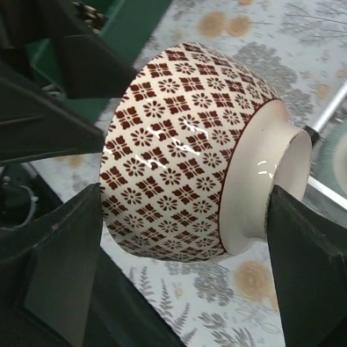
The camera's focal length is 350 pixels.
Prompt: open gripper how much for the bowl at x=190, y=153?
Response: 7.6cm

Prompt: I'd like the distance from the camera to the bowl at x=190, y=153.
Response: 12.9cm

